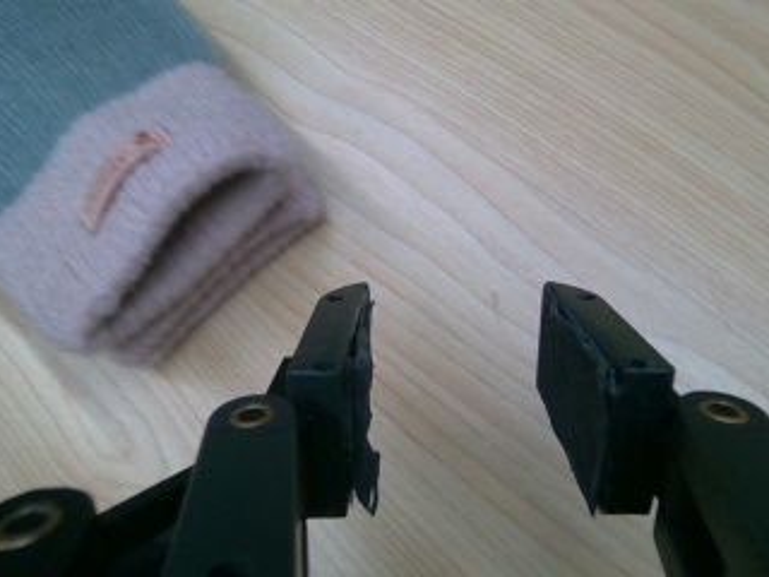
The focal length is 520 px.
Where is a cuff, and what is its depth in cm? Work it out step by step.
Position in the image: (167, 227)
Edge pixels: (29, 315), (266, 111)
Size in pixels = √((266 - 29)² + (315 - 111)²) = 313 px
Physical size ≈ 7.9 cm
Distance = focal length · physical size / size in pixels = 520 · 7.9 / 313 = 13.1 cm
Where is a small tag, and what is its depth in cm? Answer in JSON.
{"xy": [123, 174], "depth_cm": 13.2}
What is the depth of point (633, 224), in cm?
16.9
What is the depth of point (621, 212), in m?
0.170
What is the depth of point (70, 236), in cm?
13.1
